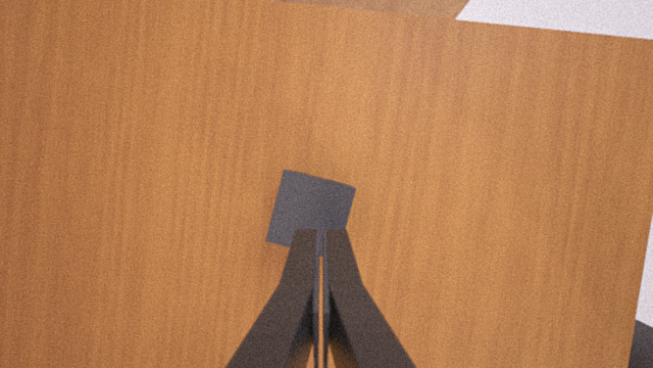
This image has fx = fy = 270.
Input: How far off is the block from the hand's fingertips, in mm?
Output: My estimate: 86 mm.
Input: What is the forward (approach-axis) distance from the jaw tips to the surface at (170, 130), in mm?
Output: 159 mm from the fingertips.
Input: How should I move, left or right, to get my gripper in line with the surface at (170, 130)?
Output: The answer is left.
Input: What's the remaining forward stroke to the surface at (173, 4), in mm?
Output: Approximately 195 mm.
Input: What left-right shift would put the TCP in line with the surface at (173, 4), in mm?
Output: 132 mm to the left, more or less.
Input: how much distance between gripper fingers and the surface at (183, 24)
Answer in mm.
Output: It measures 252 mm.
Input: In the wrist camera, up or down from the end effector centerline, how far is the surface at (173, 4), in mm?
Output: Shift 128 mm up to line up.
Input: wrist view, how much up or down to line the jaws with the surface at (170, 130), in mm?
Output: Roughly 22 mm up.
